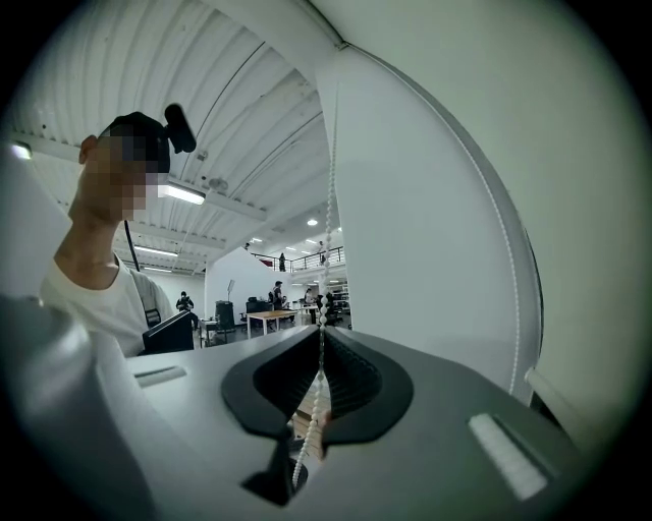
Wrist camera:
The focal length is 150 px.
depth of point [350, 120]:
24.1 cm.
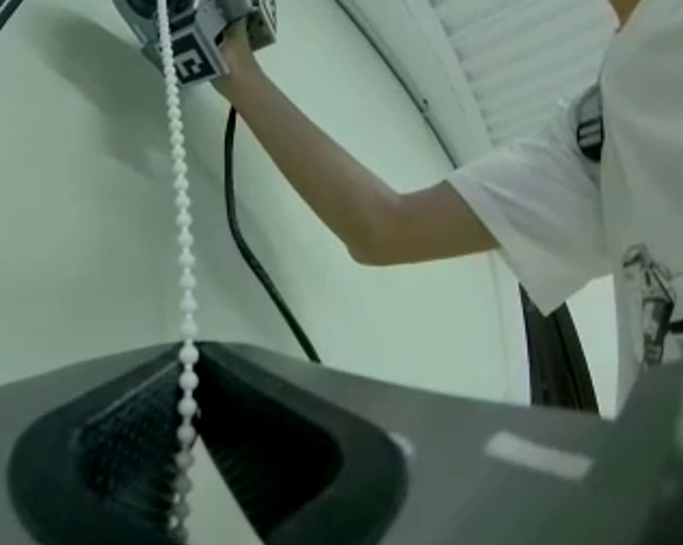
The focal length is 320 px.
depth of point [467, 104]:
211.3 cm.
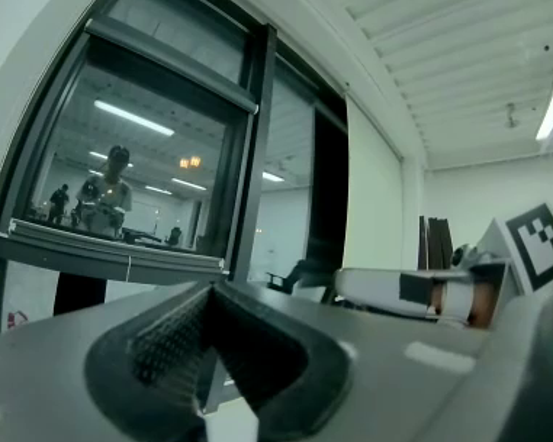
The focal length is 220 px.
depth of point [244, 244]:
80.4 cm.
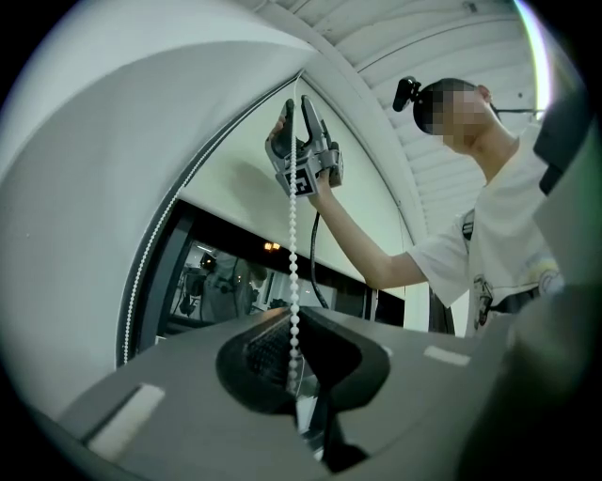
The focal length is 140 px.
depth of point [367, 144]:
95.3 cm.
